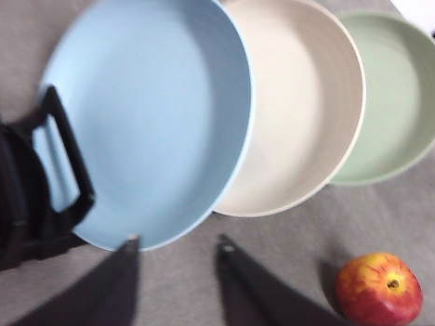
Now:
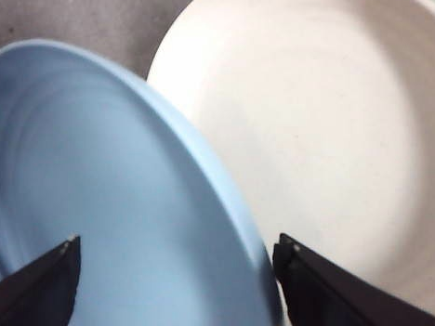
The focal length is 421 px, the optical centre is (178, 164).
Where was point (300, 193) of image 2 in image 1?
[256, 132]
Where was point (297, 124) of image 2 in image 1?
[257, 91]
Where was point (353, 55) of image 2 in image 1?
[291, 48]
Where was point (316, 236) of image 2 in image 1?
[264, 157]
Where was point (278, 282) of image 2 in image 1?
on the gripper
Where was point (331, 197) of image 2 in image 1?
[274, 131]
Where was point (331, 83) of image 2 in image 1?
[278, 64]
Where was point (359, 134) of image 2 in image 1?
[292, 91]
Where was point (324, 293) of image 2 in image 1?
on the gripper
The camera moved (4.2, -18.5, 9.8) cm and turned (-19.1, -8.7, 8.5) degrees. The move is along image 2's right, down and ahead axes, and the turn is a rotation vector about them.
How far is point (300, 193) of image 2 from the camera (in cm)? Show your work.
Same point in image 1: (256, 132)
Lens distortion: small
With the camera's turn undone = (256, 132) rotated by (19.1, 8.7, -8.5) degrees = (318, -42)
Shift in y = -42 − 193 = -235 px
Pixels from centre = -42 − 164 = -206 px
Depth = (focal length × move down − pixels from centre × move ahead) ÷ shift = (421 × (-18.5) − (-206) × 9.8) ÷ (-235) = (-7788.5 − (-2018.8)) ÷ (-235) = -5769.7 ÷ (-235) = 24.6 cm
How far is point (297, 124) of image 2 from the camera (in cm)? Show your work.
Same point in image 1: (257, 91)
Lens distortion: small
With the camera's turn undone = (257, 91) rotated by (19.1, 8.7, -8.5) degrees = (316, -95)
Shift in y = -95 − 124 = -219 px
Pixels from centre = -95 − 164 = -259 px
Depth = (focal length × move down − pixels from centre × move ahead) ÷ shift = (421 × (-18.5) − (-259) × 9.8) ÷ (-219) = (-7788.5 − (-2538.2)) ÷ (-219) = -5250.3 ÷ (-219) = 24.0 cm
